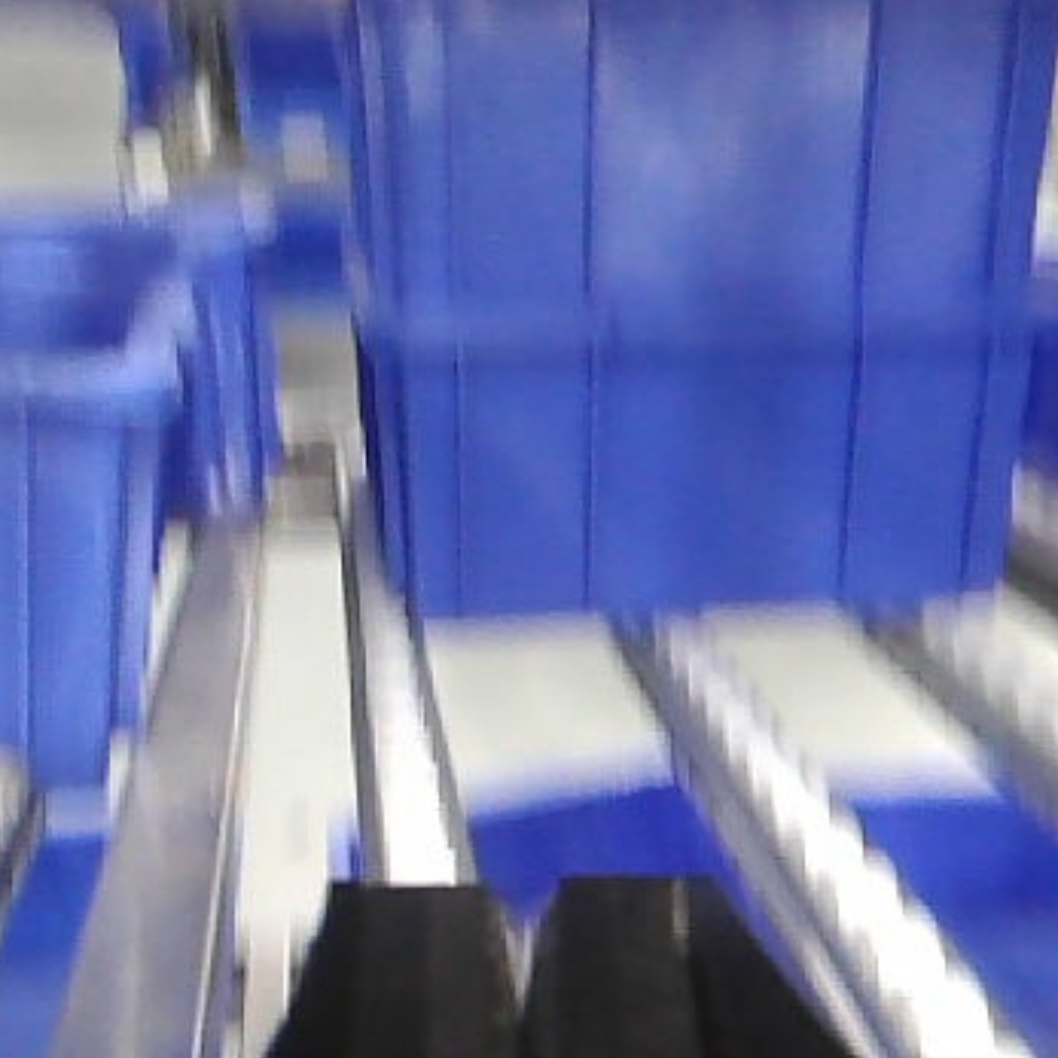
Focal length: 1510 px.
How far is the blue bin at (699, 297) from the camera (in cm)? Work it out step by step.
True size ≈ 33.1 cm
Edges: (361, 297), (1022, 297)
Size in the image = 1022 - 361 = 661 px
Depth = focal length × true size / size in the image = 1510 × 33.1 / 661 = 75.6 cm
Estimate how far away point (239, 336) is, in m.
0.91
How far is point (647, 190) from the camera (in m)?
0.72
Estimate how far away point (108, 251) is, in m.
0.87
